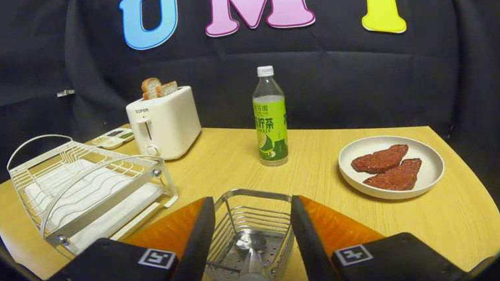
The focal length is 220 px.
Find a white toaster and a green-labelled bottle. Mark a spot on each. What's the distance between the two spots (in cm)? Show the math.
White toaster: at (164, 125), depth ≈ 45.5 cm
Green-labelled bottle: at (269, 121), depth ≈ 39.1 cm
Offset across the image ≈ 23.0 cm
Depth offset = 45.5 − 39.1 = 6.4 cm
Straight-line distance = √(offset across the image² + depth offset²) = √(23.0² + 6.4²) = 23.9 cm
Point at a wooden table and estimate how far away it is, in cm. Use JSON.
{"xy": [313, 158], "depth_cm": 42.7}
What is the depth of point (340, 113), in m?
0.637
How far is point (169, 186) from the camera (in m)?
0.339
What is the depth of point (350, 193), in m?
0.297
